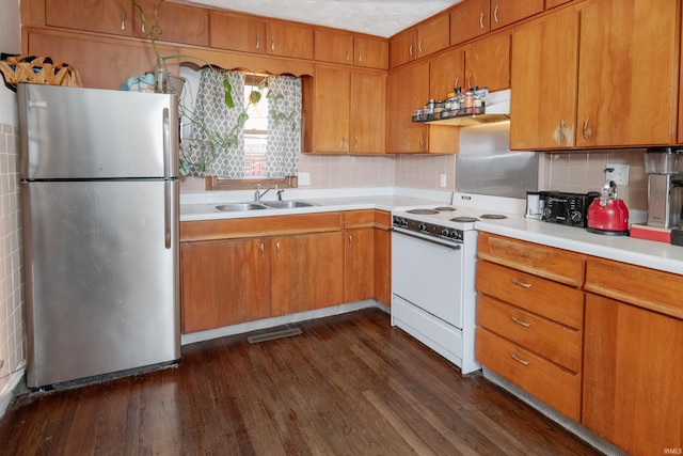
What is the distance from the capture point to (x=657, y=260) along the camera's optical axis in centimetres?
162

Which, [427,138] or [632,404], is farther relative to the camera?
[427,138]

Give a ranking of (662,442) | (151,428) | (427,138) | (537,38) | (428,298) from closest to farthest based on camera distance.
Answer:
(662,442), (151,428), (537,38), (428,298), (427,138)

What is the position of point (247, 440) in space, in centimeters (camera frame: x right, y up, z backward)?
(-43, -98, -199)

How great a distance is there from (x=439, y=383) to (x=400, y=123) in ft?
7.45

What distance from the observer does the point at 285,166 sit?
3.88 meters

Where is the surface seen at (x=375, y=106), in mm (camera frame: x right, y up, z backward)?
(309, 1119, -3986)

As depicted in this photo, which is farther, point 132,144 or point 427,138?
point 427,138

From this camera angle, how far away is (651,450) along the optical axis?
1.68 m

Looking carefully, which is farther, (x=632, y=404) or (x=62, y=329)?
(x=62, y=329)

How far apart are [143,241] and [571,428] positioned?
96.4 inches

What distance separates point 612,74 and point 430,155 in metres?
1.93

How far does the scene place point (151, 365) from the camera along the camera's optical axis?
2.63m

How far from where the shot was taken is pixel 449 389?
2455 mm

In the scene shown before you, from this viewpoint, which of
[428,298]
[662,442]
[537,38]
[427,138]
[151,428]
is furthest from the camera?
[427,138]

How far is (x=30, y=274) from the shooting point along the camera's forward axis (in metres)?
2.30

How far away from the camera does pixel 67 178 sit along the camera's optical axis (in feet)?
7.61

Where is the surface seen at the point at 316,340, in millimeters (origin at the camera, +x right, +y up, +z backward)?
(-182, -811, -3137)

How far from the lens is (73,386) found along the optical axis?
2.47 meters

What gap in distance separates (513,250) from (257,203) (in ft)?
7.11

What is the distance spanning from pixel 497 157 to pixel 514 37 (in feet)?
2.89

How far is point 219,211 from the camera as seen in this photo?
10.1ft

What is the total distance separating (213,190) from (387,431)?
240 cm
